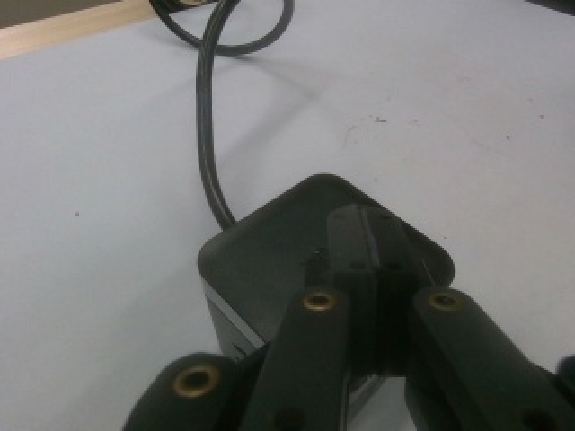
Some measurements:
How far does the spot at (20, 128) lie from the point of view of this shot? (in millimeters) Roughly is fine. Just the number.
242
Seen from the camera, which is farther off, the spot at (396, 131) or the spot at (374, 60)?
spot at (374, 60)
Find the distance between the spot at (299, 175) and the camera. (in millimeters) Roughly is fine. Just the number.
221
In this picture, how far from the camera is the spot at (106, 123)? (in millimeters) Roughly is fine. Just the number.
248
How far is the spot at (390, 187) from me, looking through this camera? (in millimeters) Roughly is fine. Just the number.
217
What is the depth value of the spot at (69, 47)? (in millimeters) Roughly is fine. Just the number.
305
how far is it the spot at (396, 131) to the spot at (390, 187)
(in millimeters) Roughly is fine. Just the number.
54
